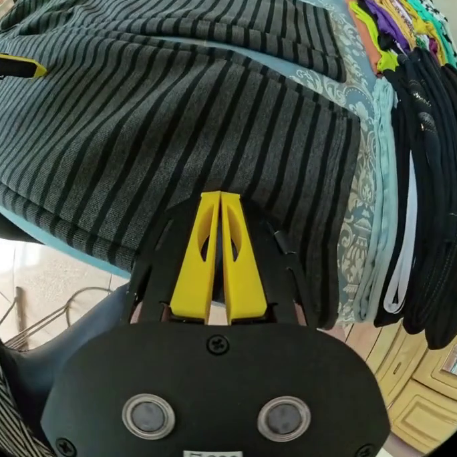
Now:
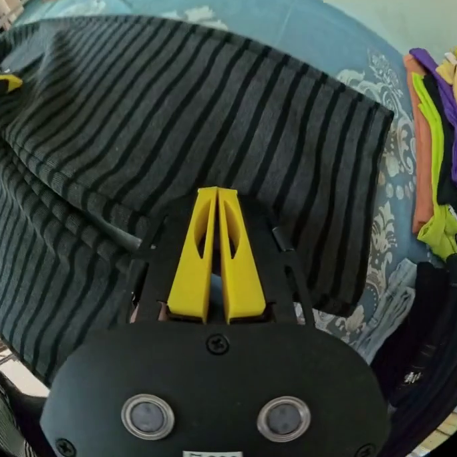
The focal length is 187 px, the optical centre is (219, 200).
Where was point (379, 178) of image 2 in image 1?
[339, 43]
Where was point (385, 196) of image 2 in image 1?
[346, 51]
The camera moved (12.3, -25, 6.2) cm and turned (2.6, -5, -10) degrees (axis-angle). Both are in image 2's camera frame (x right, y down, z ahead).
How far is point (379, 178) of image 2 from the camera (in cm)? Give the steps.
In image 1: (339, 43)
Lens distortion: too large to triangulate
Depth by eye ≈ 20.0 cm
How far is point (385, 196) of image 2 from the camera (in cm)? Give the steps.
In image 1: (346, 51)
Lens distortion: too large to triangulate
Depth by eye ≈ 19.7 cm
